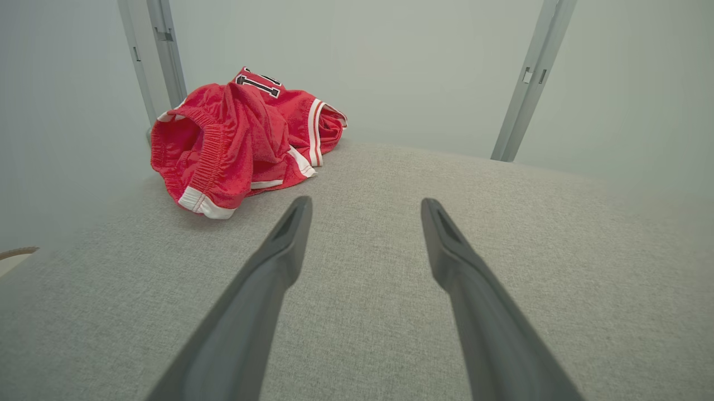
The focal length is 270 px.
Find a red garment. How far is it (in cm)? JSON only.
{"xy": [240, 145], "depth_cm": 26.6}
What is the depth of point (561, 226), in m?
0.310
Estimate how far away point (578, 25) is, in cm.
61.3
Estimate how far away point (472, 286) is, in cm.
6.9
